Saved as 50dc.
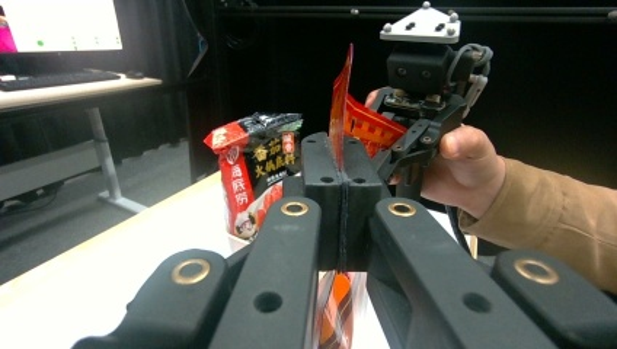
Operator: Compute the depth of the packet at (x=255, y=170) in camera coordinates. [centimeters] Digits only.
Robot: 45
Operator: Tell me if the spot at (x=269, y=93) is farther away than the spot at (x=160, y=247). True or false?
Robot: true
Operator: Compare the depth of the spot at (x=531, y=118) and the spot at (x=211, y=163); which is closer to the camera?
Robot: spot at (x=531, y=118)
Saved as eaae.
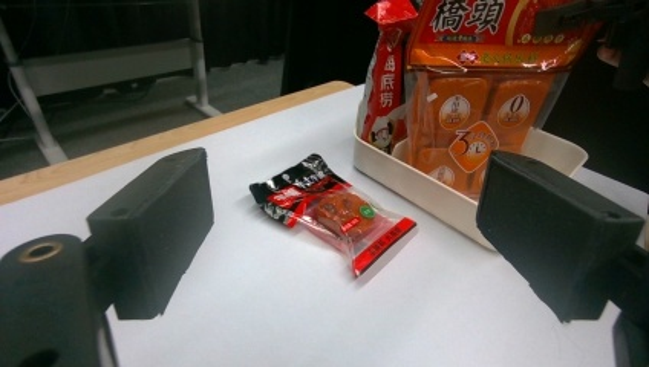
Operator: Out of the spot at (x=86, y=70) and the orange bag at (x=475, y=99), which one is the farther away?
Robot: spot at (x=86, y=70)
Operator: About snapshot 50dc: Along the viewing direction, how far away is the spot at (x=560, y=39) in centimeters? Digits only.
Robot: 84
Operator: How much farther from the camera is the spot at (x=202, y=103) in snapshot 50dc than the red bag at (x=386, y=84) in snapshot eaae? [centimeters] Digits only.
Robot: 114
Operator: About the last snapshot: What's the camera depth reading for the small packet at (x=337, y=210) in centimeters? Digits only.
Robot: 34
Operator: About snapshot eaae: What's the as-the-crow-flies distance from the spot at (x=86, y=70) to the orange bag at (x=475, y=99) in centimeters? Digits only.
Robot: 170
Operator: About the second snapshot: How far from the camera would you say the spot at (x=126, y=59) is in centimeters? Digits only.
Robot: 156
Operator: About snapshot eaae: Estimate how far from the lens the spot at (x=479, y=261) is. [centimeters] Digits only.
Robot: 34
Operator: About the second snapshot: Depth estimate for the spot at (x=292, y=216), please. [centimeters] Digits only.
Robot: 34
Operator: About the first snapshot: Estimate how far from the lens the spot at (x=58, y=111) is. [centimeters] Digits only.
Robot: 107
